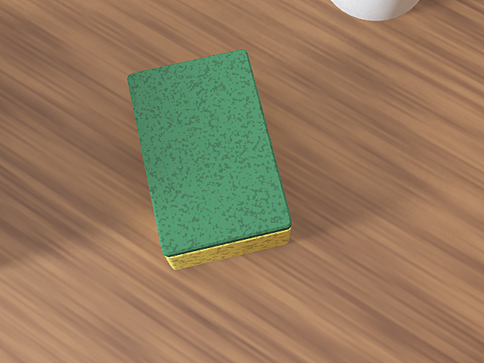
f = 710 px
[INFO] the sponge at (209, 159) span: 9.6cm
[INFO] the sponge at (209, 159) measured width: 5.9cm
